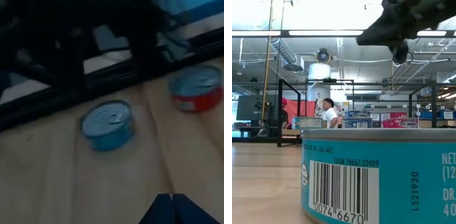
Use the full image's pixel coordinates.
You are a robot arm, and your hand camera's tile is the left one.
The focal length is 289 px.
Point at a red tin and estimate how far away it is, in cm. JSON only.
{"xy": [196, 86], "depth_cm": 44.7}
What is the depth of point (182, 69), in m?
0.551
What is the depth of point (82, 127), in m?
0.456
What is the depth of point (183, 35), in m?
0.638
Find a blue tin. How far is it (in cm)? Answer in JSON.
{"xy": [107, 124], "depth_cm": 44.1}
